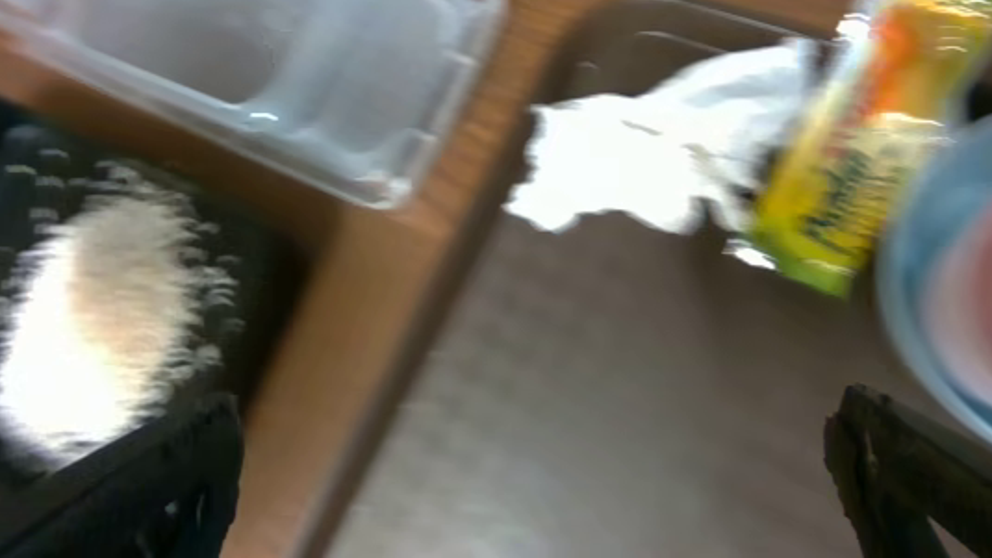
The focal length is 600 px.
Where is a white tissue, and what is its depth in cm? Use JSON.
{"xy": [651, 152], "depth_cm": 25.2}
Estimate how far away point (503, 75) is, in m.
0.312
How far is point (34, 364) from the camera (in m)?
0.335
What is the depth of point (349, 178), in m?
0.313
